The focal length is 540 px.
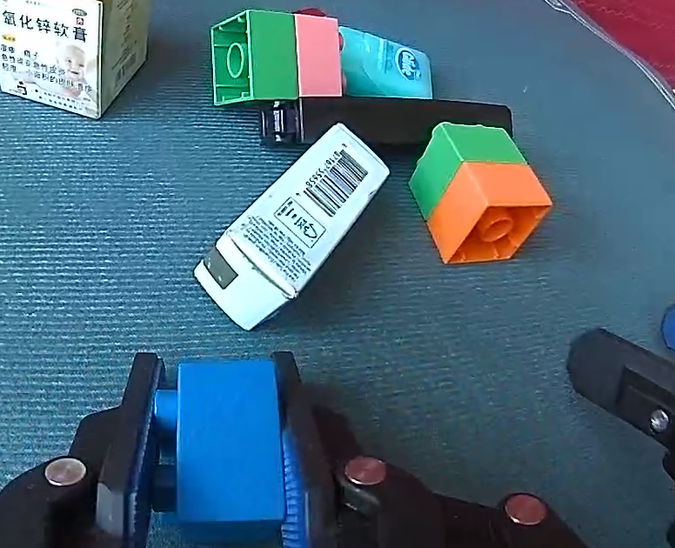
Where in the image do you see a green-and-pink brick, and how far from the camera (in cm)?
[278, 56], 16.9 cm

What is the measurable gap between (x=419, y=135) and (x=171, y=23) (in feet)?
0.452

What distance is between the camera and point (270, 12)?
0.164m

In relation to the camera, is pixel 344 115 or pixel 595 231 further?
pixel 595 231

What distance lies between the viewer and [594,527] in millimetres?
138

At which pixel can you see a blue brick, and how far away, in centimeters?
(225, 451), 8.9 centimeters

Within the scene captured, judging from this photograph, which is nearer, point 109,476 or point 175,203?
point 109,476

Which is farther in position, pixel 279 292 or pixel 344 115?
pixel 344 115

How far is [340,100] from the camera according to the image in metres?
0.175

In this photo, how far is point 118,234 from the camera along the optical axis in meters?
0.149

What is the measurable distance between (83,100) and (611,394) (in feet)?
0.639

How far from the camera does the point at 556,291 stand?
19.2cm

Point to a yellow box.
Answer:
(68, 33)

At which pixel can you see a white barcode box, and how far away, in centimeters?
(290, 229), 13.6 centimeters

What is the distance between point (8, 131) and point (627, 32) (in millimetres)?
979

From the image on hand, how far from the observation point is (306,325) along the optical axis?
0.151m

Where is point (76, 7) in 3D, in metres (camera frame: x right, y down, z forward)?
(-0.077, -0.083, 0.136)

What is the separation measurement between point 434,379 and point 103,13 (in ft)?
0.490

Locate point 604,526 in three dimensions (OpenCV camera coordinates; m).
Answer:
(0.087, 0.077, 0.139)

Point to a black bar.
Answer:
[391,122]

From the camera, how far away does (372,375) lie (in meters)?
0.148

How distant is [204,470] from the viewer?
0.086 metres

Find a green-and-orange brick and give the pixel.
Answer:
(484, 196)
